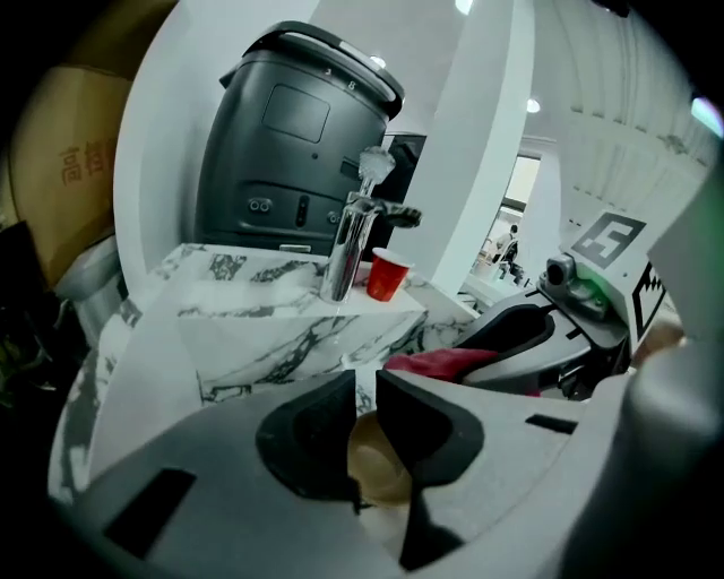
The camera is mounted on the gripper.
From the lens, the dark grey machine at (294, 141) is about 13.2 in away.
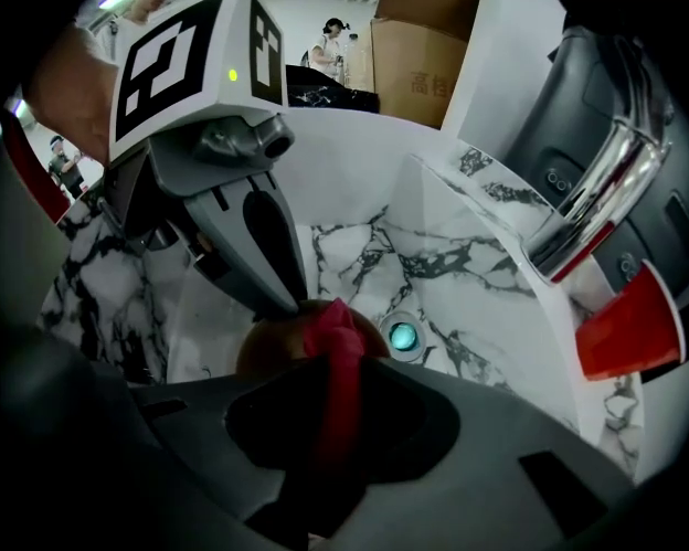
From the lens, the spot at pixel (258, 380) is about 2.4 in away.
